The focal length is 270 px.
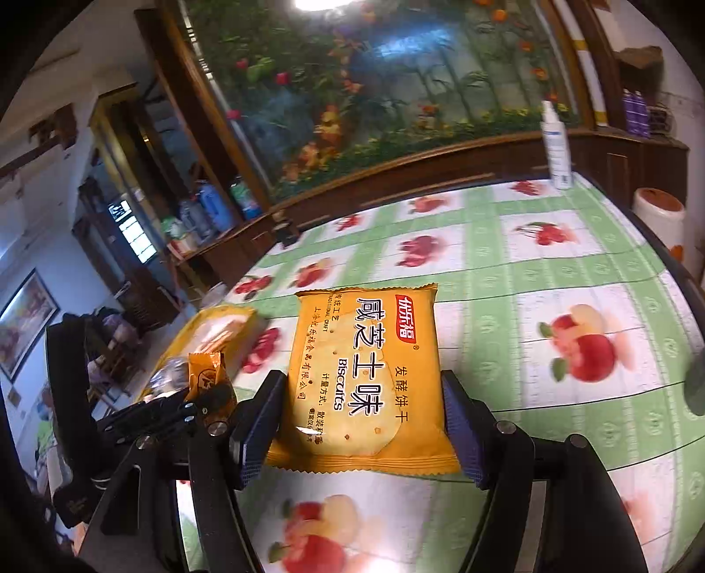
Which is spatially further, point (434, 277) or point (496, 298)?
point (434, 277)

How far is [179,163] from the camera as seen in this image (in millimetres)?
1807

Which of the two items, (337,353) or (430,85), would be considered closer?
(337,353)

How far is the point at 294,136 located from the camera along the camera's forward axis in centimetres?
120.6

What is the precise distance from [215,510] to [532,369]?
9.27 inches

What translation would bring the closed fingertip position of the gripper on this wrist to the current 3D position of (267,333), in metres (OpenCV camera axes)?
(-0.147, 0.010, 0.280)

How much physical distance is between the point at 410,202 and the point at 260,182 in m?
1.21

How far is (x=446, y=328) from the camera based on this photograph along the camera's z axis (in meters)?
0.27

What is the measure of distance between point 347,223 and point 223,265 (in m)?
1.38

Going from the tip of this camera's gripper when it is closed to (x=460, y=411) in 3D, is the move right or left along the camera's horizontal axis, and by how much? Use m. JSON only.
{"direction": "right", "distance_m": 0.032}

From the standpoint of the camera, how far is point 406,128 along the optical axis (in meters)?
1.07

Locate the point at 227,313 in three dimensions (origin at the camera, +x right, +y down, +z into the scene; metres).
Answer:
(-0.246, 0.018, 0.461)

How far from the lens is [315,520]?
16.5 cm

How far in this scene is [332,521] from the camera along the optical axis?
0.528 ft

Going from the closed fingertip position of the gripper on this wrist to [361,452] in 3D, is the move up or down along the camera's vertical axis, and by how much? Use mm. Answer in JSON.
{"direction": "down", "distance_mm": 19}

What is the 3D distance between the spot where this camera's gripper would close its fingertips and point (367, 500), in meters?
0.12

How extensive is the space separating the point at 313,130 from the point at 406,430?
142.7 cm

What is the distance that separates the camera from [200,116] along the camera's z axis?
121.6cm

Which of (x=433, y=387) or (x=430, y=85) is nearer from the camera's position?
(x=433, y=387)

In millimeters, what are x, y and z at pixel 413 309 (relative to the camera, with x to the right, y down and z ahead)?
(26, 3, 128)

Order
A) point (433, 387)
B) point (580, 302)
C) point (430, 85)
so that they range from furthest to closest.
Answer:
point (430, 85)
point (580, 302)
point (433, 387)

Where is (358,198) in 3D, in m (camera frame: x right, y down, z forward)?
(-0.005, -0.529, 1.292)

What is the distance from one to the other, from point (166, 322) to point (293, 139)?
339.1cm

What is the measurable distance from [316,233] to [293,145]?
904 mm

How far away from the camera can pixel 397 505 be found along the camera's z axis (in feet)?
0.52

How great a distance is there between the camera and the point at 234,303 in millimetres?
554

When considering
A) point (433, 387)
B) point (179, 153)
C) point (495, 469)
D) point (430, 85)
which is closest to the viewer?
point (495, 469)
